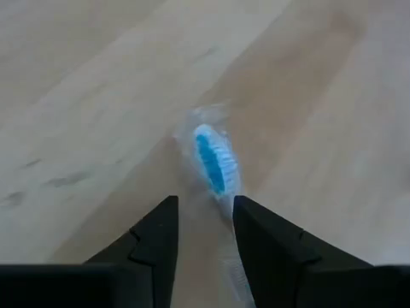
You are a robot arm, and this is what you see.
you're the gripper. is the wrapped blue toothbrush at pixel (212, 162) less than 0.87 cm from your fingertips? nope
